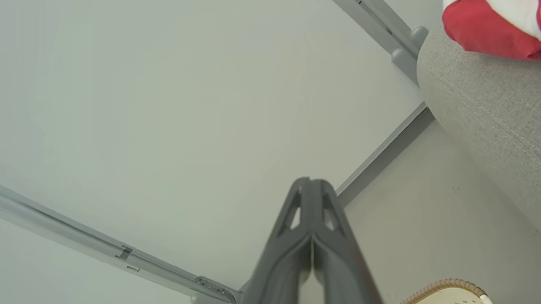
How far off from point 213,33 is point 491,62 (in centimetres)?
62.6

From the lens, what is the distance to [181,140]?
911mm

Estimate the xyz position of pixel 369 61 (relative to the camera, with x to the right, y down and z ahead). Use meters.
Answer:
(0.249, -0.227, 0.798)

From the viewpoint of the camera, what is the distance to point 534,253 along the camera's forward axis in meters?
0.476

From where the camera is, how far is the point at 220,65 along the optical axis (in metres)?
0.816

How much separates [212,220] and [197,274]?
25.1cm

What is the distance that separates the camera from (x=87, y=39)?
795 millimetres

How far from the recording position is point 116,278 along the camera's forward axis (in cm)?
93.6

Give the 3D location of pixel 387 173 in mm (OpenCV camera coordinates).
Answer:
(348, 64, 932)

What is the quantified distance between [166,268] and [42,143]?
1.685 ft

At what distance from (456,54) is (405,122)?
1.715 ft

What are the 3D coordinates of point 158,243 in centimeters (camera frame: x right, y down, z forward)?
(-36.4, 29.9, 108.0)

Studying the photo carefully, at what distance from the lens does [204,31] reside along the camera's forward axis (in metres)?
0.782

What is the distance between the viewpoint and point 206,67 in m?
0.820

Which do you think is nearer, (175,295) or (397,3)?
(397,3)

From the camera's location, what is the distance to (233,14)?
2.505 feet

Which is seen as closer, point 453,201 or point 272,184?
point 453,201

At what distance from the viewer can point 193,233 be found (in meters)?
1.061

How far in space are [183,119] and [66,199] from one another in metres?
0.462

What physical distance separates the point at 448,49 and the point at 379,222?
560 millimetres

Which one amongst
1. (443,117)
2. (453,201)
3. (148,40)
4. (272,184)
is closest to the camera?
(443,117)

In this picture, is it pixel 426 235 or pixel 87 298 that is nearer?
pixel 426 235

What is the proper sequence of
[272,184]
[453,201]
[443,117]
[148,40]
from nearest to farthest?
1. [443,117]
2. [453,201]
3. [148,40]
4. [272,184]
